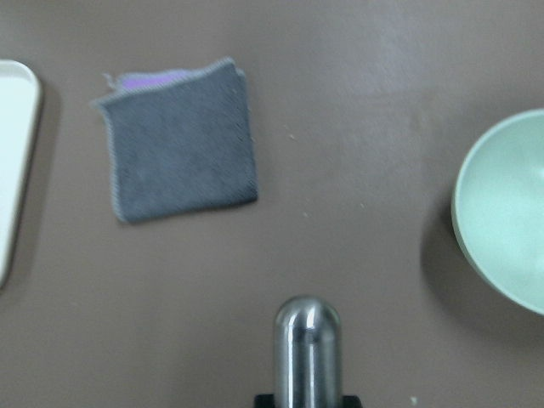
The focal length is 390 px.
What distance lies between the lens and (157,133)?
13.38 inches

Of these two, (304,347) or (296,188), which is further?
(296,188)

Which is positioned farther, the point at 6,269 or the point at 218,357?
the point at 6,269

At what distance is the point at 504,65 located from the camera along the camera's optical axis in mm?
327

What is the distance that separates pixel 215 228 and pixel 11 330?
0.192 meters

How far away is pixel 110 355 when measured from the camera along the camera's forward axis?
316 millimetres

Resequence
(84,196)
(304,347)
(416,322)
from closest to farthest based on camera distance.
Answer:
(304,347) → (416,322) → (84,196)

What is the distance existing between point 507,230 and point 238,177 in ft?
0.690

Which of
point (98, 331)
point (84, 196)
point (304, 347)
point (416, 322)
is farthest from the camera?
point (84, 196)

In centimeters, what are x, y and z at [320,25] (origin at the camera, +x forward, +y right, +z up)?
(35.3, 4.3, 15.9)

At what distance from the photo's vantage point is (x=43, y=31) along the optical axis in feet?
1.260

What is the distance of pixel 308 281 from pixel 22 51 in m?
0.352

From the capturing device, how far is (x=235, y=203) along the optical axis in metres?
0.329

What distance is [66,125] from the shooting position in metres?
0.361

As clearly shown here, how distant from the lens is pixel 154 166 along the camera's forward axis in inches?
13.09

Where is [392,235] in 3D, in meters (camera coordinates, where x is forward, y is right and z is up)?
(0.310, 0.094, -0.026)

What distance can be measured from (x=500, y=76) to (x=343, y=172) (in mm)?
153

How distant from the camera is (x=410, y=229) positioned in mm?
309

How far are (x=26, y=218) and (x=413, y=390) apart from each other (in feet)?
1.145

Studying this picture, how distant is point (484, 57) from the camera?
13.01 inches

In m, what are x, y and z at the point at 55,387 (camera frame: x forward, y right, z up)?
(0.316, -0.175, -0.149)

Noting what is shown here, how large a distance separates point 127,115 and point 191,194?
9.6 cm

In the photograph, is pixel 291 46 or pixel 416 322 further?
pixel 291 46
